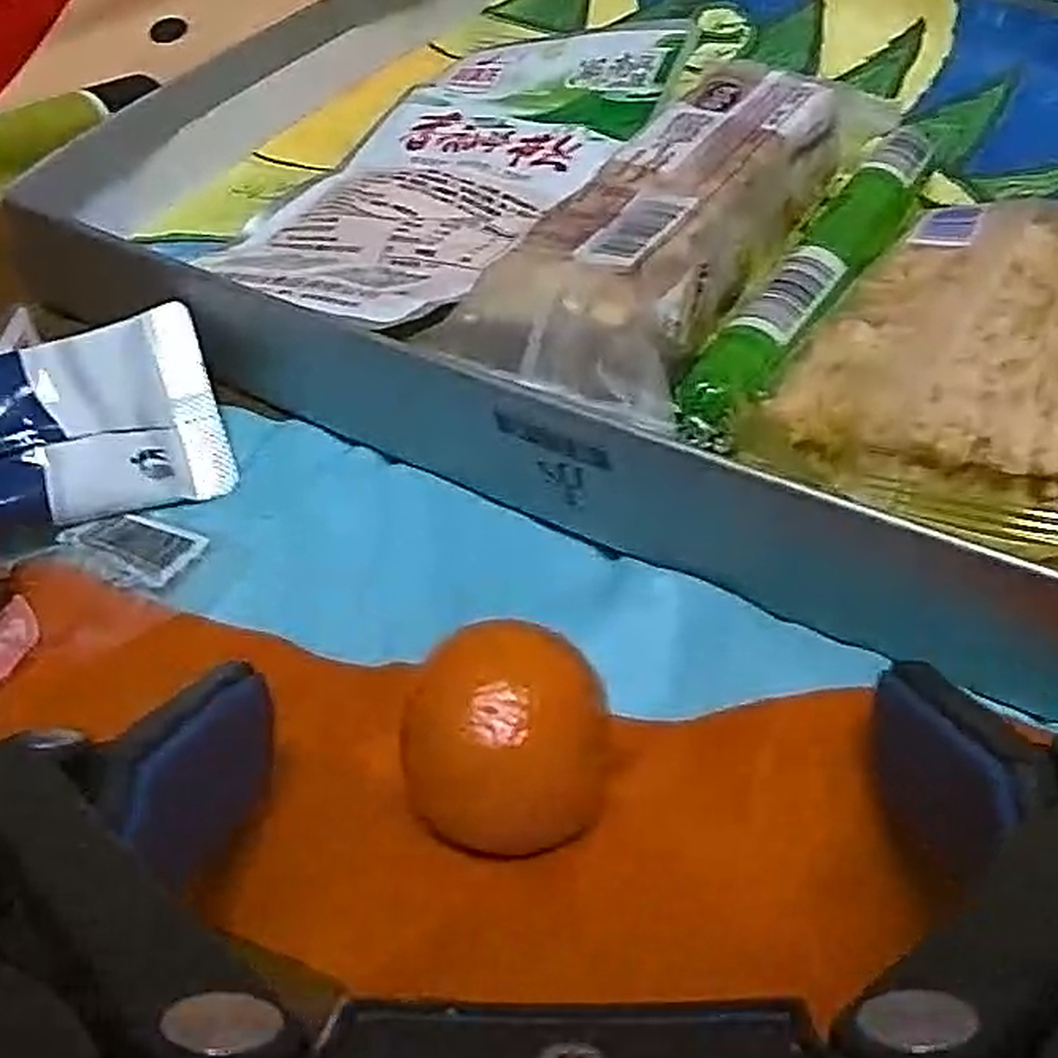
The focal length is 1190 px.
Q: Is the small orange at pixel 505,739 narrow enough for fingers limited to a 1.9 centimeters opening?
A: no
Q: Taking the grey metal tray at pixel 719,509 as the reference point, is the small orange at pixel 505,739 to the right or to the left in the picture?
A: left
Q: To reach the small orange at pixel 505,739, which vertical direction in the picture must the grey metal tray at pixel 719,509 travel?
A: down
